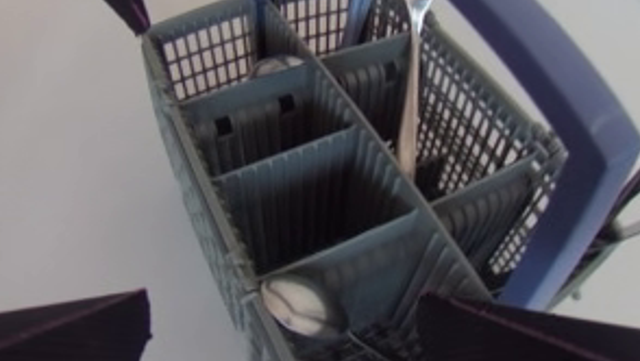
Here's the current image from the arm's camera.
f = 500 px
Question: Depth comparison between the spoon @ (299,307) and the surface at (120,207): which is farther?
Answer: The surface at (120,207).

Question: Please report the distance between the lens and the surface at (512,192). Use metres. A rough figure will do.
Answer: 0.22 m.

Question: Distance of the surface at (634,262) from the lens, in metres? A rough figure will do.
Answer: 0.31 m.

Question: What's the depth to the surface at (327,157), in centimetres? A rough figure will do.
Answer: 23 cm.

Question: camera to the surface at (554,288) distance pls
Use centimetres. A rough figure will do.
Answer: 13 cm.

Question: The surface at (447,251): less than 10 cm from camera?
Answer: No.

